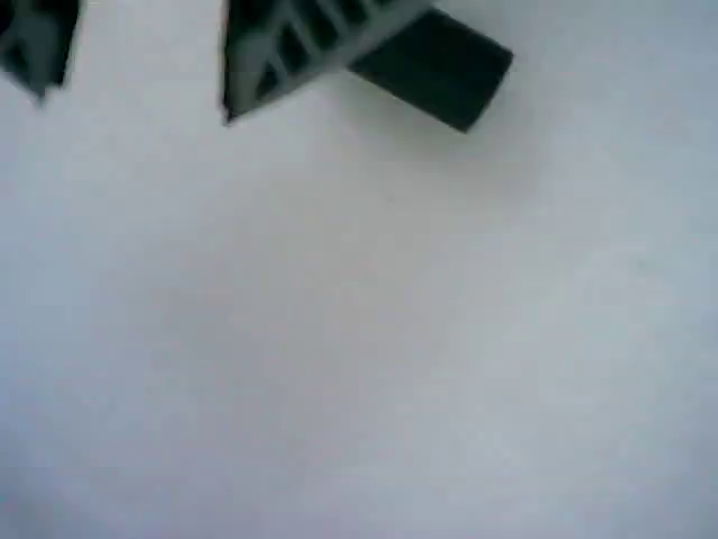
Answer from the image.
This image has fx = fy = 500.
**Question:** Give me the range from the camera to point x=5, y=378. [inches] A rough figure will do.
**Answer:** 8

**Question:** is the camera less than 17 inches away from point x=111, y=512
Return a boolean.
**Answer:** True

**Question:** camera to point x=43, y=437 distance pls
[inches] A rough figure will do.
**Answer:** 8

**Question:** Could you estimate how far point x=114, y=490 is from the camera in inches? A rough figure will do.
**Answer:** 8

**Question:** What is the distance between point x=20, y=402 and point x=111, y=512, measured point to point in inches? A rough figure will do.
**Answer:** 2

